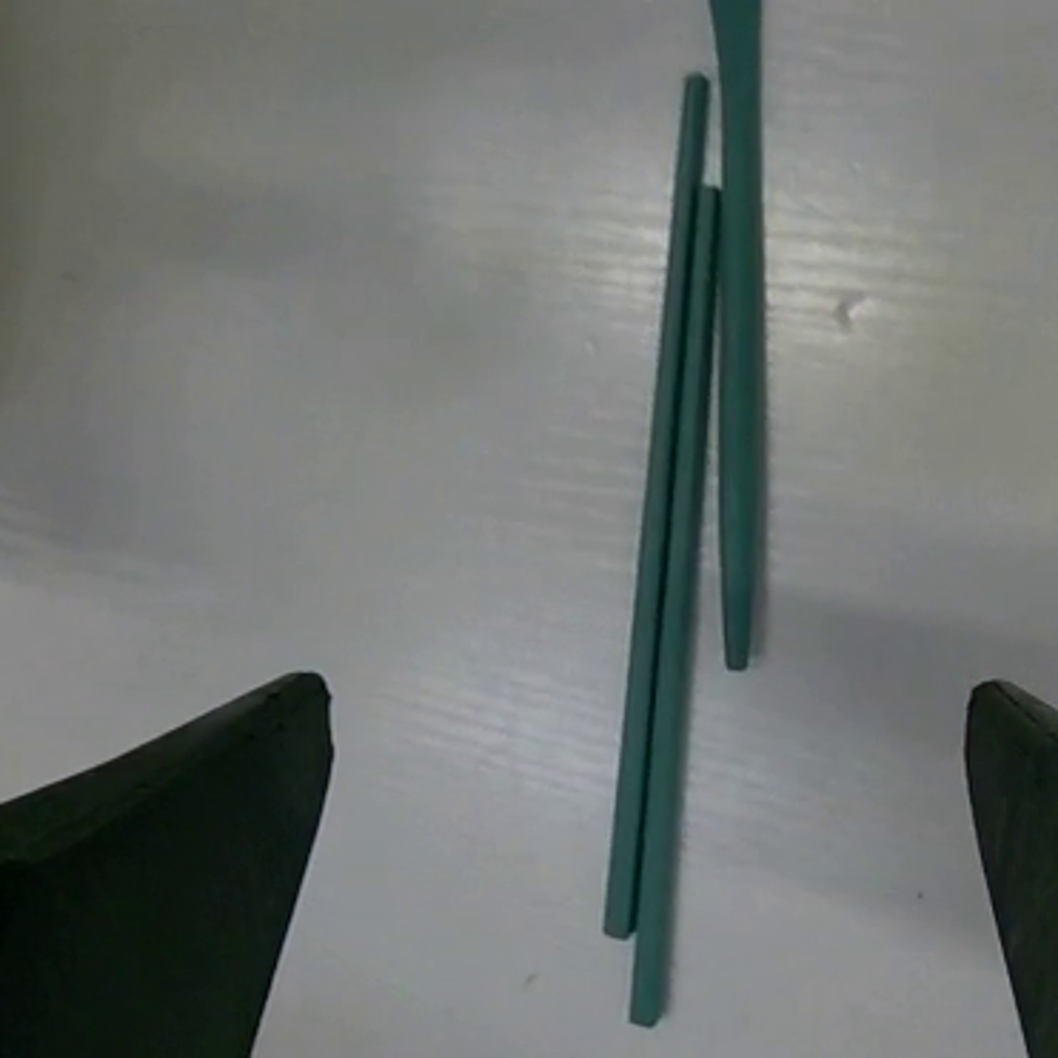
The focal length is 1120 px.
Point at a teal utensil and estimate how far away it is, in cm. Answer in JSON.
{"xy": [702, 283], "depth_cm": 22.8}
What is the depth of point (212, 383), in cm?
27.0
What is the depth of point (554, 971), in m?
0.27
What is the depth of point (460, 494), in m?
0.26
